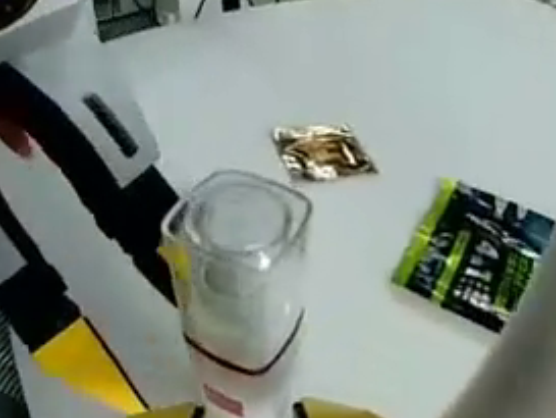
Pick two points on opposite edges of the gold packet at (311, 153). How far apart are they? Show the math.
Physical size ≈ 6.4 cm
Edge pixels: (280, 153), (365, 153)
Apparent size = 365 − 280 = 85 px
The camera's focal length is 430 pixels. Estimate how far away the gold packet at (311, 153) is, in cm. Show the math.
Depth = focal length × physical size ÷ apparent size = 430 × 6.4 ÷ 85 = 32.4 cm
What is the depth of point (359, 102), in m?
0.365
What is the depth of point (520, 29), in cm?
57.7
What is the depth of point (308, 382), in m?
0.184
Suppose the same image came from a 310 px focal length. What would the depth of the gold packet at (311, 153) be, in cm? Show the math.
Depth = focal length × physical size ÷ apparent size = 310 × 6.4 ÷ 85 = 23.3 cm
